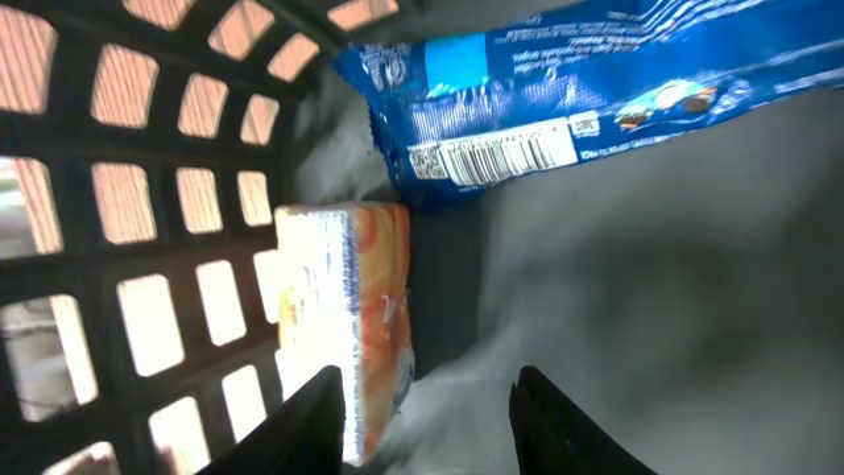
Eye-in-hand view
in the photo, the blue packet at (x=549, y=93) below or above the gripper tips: above
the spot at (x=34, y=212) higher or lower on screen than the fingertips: higher
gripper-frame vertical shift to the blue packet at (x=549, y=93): up: 6 cm
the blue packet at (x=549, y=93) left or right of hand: right
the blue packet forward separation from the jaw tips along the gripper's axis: 4 cm
